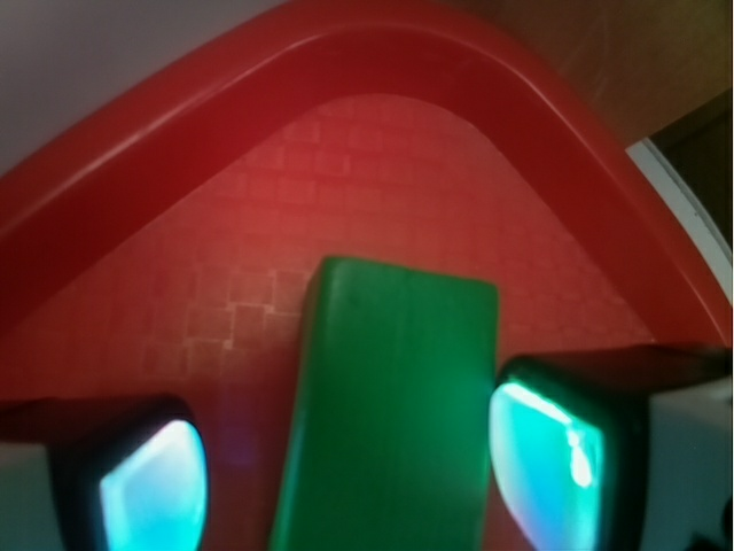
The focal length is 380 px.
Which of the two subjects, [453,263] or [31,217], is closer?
[31,217]

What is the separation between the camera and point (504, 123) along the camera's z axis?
94mm

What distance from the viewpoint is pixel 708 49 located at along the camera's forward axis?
0.063 meters

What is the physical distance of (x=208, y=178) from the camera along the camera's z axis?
0.275 feet

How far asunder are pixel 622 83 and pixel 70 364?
0.134 meters

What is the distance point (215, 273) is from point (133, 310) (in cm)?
1.8

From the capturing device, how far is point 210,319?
7.9cm

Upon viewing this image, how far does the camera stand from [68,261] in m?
0.072

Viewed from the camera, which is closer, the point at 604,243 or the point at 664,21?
the point at 664,21

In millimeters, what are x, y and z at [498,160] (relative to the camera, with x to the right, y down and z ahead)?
(39, -32, 98)

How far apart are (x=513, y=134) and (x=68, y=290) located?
10.9 cm

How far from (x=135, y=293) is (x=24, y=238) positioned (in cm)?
2.2

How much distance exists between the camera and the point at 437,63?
90mm

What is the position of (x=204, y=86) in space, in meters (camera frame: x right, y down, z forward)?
(-0.028, -0.038, 0.072)

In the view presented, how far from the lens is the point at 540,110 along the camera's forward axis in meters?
0.088

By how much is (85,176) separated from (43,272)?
0.85 inches

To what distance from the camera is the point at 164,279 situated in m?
0.078

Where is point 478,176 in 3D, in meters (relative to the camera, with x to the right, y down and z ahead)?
(0.033, -0.027, 0.096)

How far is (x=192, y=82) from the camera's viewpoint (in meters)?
0.072

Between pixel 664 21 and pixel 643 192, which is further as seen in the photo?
pixel 643 192

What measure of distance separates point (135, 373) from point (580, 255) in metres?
0.110
